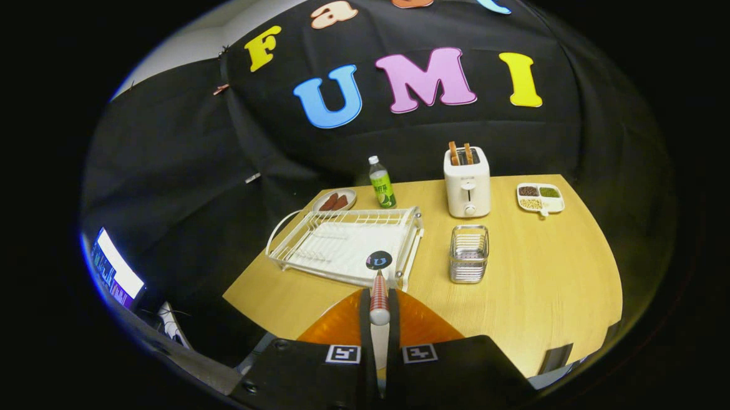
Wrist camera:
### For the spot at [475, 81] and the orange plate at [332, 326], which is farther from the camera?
the spot at [475, 81]

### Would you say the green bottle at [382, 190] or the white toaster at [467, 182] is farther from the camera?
the green bottle

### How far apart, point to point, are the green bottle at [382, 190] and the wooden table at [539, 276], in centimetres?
approx. 53.0 cm

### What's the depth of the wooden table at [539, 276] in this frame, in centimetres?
approx. 27.9 cm

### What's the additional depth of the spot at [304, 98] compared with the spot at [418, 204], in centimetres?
approx. 12.1 cm

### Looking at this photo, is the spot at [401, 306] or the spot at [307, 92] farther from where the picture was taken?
the spot at [307, 92]

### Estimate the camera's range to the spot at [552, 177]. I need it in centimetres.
approx. 52.9 cm

